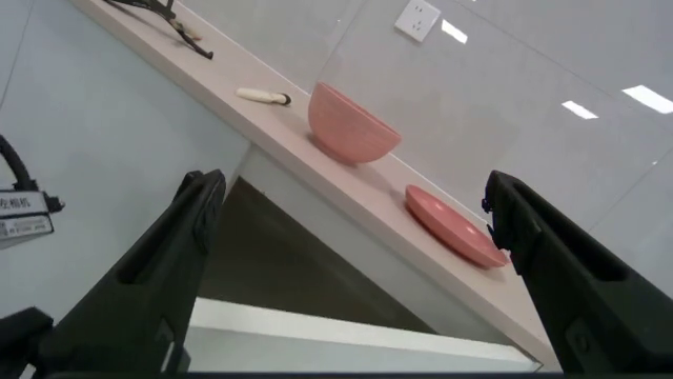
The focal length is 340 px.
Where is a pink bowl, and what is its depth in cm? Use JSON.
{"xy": [353, 137], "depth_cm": 42.0}
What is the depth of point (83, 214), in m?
0.498
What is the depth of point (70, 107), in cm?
48.0
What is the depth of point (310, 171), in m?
0.355
